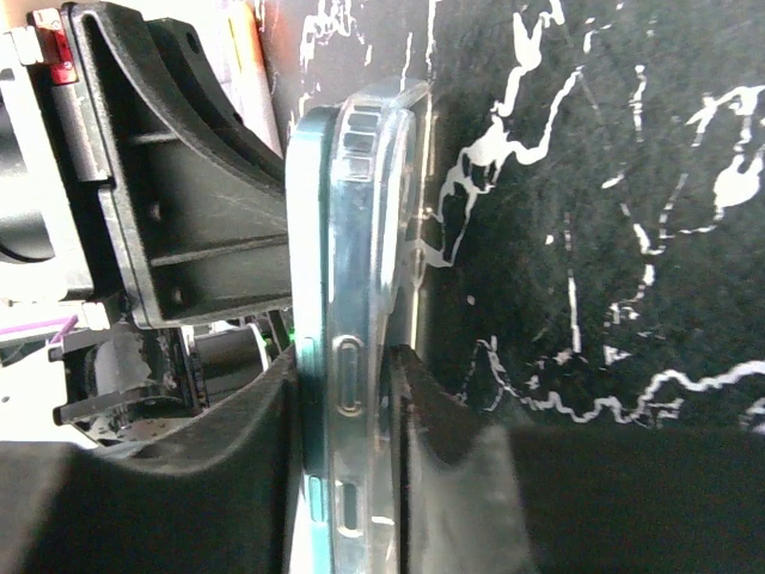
Please find the distance between the phone at (305, 239) and the gripper's fingertips.
Answer: Approximately 4.7 cm.
